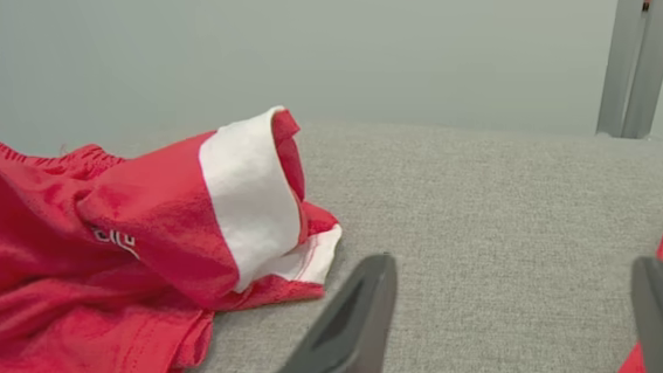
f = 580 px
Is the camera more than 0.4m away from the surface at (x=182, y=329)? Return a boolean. False
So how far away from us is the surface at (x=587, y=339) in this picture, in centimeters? 22.5cm.
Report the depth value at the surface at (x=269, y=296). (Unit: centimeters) 26.9cm.
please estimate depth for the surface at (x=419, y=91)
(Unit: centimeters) 74.7cm.
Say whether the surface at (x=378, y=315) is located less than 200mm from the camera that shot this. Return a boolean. True
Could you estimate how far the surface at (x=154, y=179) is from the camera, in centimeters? 25.2cm.
